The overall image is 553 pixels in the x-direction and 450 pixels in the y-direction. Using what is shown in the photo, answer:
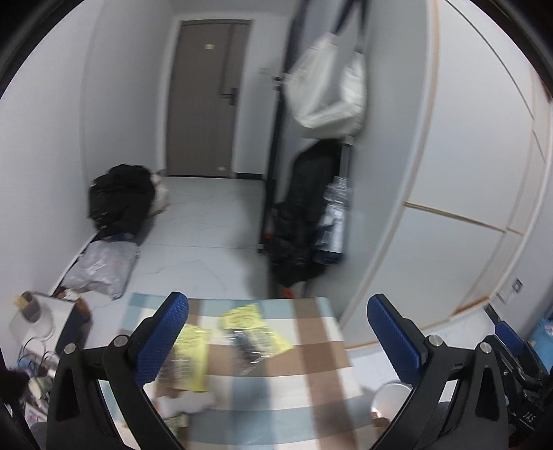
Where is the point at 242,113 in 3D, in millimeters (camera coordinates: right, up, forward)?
(-366, 1340, 2039)

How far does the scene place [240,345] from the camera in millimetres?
329

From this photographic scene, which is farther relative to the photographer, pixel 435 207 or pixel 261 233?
pixel 261 233

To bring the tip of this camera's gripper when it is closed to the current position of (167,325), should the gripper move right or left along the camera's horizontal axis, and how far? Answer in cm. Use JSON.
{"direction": "left", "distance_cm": 4.8}

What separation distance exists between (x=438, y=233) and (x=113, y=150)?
1.838 meters

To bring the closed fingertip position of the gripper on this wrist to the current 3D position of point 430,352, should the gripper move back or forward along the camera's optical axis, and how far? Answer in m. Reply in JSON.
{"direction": "back", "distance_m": 0.075}

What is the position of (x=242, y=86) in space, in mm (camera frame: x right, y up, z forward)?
(-364, 1616, 1861)

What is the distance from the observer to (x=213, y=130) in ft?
6.871

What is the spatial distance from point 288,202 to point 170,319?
48.3cm

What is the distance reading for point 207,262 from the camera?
44.13 inches

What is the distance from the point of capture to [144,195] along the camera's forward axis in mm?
1040

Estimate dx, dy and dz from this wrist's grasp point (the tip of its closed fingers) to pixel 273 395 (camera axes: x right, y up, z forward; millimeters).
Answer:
(-3, -214, 137)

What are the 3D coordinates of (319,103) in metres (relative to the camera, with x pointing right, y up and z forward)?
(0.103, 0.313, 0.424)

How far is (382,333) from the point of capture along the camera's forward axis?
8.4 centimetres

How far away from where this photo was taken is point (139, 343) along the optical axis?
0.198 feet

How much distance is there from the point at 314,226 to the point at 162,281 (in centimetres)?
81.2

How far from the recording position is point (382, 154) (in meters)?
0.385

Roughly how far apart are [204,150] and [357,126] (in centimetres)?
217.4

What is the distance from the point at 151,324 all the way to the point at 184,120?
250.9cm

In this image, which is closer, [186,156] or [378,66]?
[378,66]

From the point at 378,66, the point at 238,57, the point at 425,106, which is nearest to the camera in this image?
the point at 425,106

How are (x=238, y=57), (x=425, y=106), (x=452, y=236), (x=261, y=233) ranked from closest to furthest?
(x=425, y=106)
(x=452, y=236)
(x=261, y=233)
(x=238, y=57)

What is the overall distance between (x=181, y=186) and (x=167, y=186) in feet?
0.495

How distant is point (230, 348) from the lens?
33.1cm

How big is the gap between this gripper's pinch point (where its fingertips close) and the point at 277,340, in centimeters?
25.6

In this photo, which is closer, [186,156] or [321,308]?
[321,308]

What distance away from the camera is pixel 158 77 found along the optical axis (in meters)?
1.496
